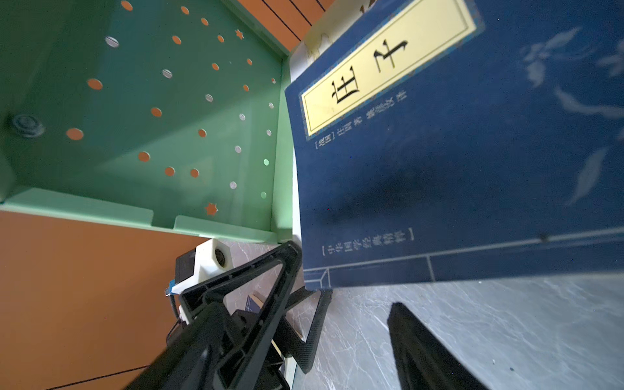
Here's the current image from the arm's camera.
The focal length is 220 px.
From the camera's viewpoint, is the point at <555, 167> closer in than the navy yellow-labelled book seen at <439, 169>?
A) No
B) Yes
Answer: B) Yes
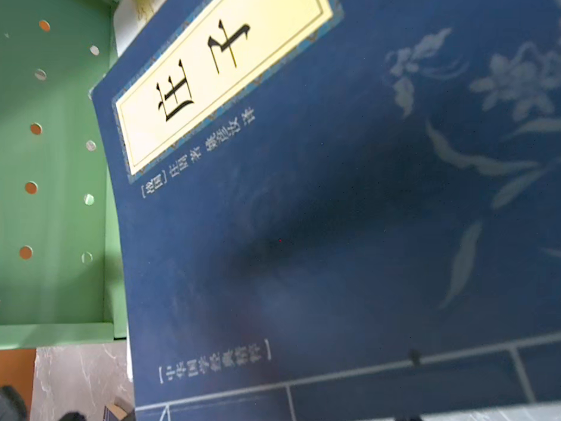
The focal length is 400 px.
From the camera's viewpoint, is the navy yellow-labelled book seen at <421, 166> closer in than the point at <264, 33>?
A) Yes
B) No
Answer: A) Yes
